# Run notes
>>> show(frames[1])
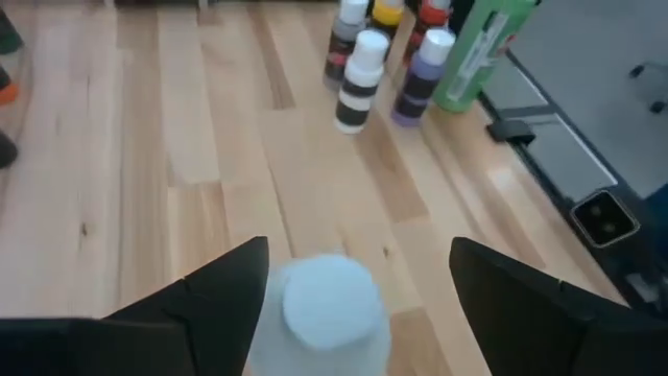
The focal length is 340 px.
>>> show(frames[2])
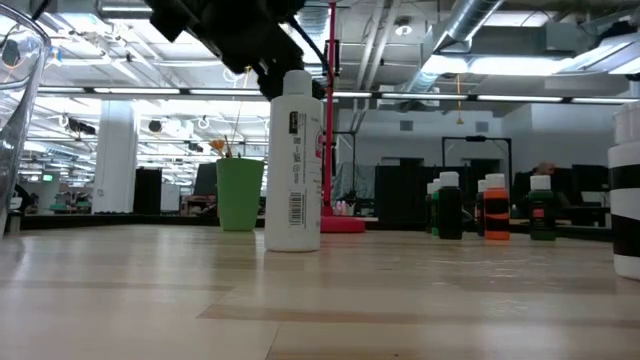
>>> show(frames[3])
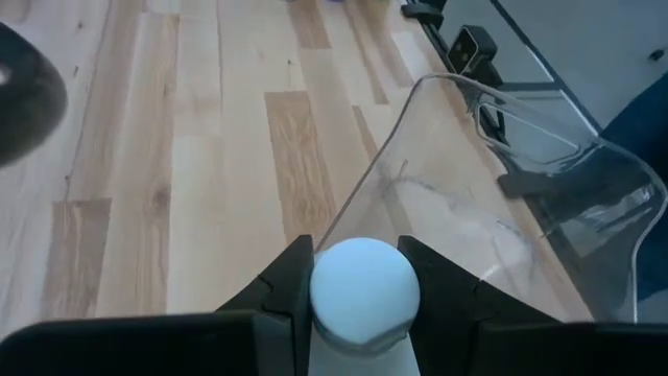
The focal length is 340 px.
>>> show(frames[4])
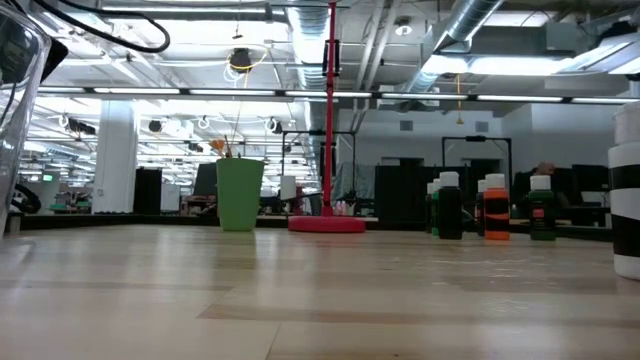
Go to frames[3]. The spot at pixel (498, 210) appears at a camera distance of 31.7 cm.
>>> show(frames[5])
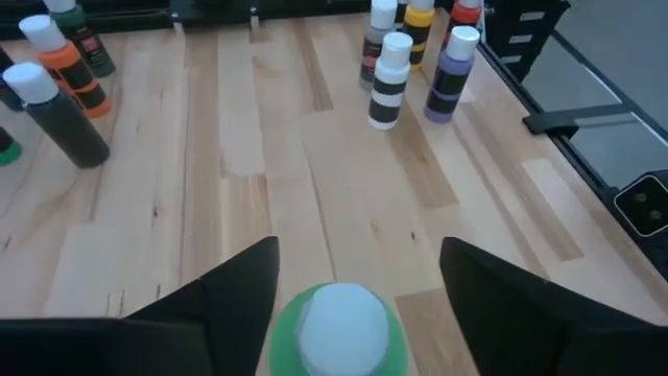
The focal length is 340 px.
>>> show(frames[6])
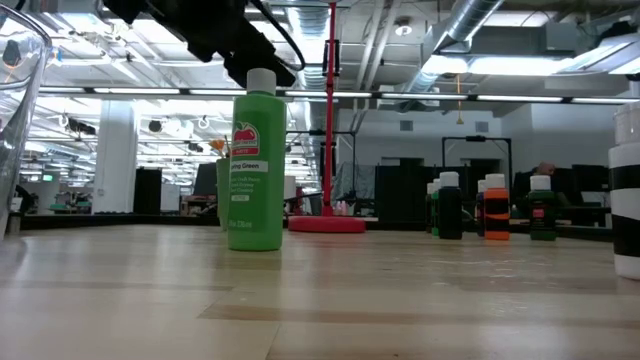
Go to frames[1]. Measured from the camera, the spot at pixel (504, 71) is 199.0 cm away.
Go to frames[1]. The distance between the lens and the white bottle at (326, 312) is 9.2 cm.
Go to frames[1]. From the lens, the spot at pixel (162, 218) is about 26.7 cm away.
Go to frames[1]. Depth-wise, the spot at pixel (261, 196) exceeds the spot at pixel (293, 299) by 20.2 cm.
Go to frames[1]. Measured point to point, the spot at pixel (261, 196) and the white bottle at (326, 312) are 21.3 cm apart.
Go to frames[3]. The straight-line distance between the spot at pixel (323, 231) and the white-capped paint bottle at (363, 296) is 19.9 cm.
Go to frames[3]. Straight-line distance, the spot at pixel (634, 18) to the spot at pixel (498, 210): 325.2 cm.
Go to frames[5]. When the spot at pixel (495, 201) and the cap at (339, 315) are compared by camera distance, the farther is the spot at pixel (495, 201).
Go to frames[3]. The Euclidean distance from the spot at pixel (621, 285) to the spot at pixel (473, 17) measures 234.1 cm.
